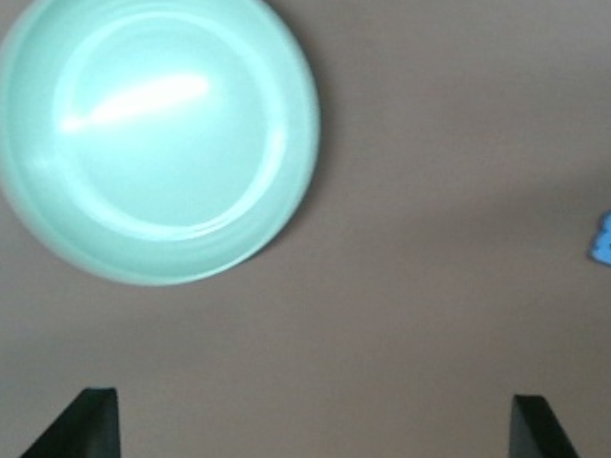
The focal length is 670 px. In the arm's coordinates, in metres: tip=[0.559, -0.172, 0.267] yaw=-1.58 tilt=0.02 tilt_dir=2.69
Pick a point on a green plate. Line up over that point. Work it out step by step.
Green plate: pixel (153, 120)
Where the gripper would land: (346, 223)
Error right in the image ~ -0.122 m
Error up in the image ~ 0.071 m
Image right, in the arm's axes = (cos(yaw), sin(yaw)) = (cos(-1.58), sin(-1.58)) = (-0.009, -1.000)
Image up, in the arm's axes = (-sin(yaw), cos(yaw)) = (1.000, -0.009)
Move = error right * image right + error up * image up = -0.122 * (-0.009, -1.000) + 0.071 * (1.000, -0.009) = (0.072, 0.121) m
Goal = tip + move = (0.559, -0.172) + (0.072, 0.121) = (0.631, -0.051) m
Length of the move = sqrt(0.072**2 + 0.121**2) = 0.141 m
Lined up already (within 0.02 m)? 0.141 >= 0.02, so no
